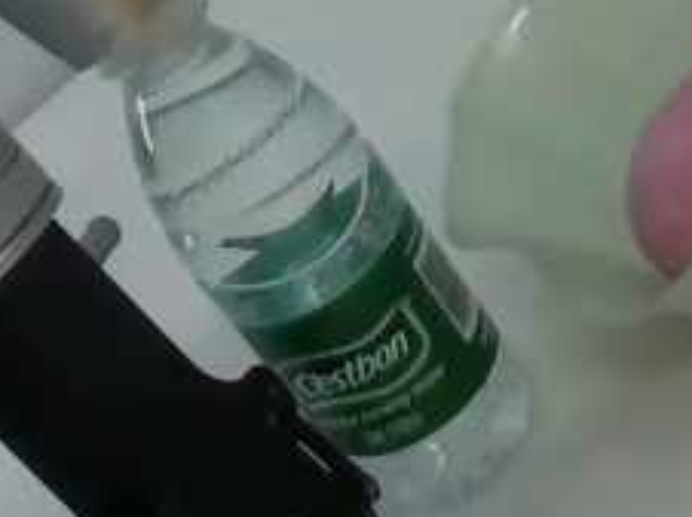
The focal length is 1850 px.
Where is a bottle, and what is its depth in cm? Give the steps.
Location: (283, 215)
Edges: (233, 319), (395, 189)
Size in pixels = sqrt((395 - 233)^2 + (319 - 189)^2) = 208 px
Real size: about 5.6 cm
Distance from the camera = focal length * real size / size in pixels = 1850 * 5.6 / 208 = 49.8 cm
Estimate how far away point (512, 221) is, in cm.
53.4
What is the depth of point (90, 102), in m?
0.905
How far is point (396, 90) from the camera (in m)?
0.732
